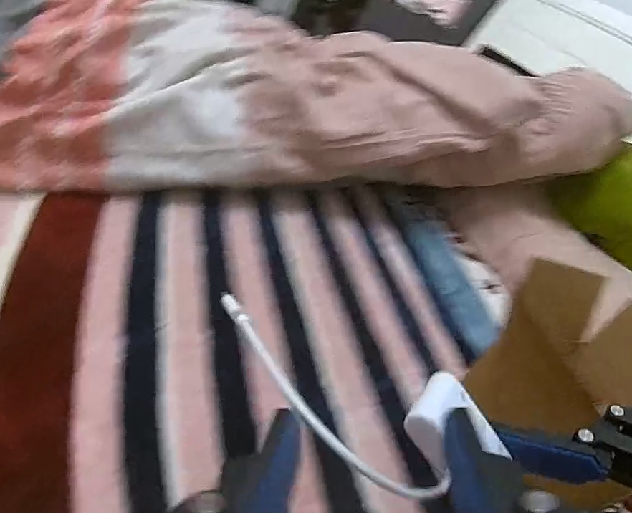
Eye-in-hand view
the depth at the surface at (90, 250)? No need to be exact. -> 37 centimeters
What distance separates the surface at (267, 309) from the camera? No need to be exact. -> 40 centimeters
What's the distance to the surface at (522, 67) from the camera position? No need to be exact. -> 116 centimeters
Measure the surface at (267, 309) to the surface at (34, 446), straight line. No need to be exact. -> 24 centimeters
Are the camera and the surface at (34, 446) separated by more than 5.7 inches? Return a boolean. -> true
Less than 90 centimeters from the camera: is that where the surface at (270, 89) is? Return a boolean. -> true
